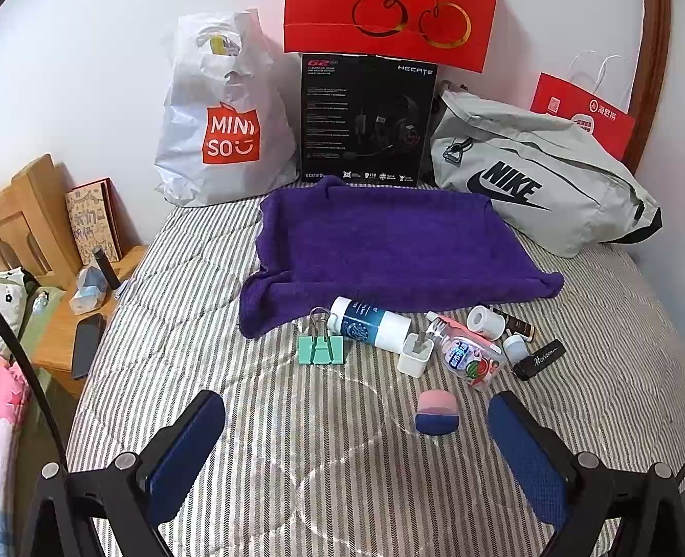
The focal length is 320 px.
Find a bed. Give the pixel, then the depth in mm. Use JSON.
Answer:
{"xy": [311, 460], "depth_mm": 221}

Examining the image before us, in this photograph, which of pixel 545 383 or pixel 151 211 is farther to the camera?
pixel 151 211

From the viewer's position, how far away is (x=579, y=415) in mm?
236

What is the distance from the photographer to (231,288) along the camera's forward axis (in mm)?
360

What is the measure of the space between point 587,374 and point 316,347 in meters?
0.31

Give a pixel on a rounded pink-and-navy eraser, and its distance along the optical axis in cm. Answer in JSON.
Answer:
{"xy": [437, 411], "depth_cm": 23.3}

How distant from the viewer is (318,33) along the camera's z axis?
365mm

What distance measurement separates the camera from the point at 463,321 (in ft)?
1.09

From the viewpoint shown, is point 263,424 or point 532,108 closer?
point 263,424

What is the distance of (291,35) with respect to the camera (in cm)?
36.7

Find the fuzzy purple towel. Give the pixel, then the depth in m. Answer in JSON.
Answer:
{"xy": [393, 245], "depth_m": 0.417}

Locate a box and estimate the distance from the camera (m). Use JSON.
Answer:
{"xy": [367, 122], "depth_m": 0.473}

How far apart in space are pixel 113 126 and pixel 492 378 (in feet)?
2.73

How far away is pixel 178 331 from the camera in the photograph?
0.31 m

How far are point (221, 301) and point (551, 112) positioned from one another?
2.097 ft

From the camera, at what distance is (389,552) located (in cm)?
16.4

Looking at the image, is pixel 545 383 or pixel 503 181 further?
pixel 503 181

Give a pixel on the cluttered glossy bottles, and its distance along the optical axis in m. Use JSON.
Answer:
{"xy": [370, 326], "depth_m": 0.287}

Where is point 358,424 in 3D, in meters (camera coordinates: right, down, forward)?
(0.013, 0.123, 0.245)

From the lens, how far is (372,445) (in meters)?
0.23

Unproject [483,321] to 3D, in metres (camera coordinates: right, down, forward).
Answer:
(0.143, 0.043, 0.295)

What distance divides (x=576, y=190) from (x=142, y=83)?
81.9 centimetres

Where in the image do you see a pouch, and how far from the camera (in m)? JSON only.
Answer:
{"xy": [541, 178], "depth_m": 0.400}
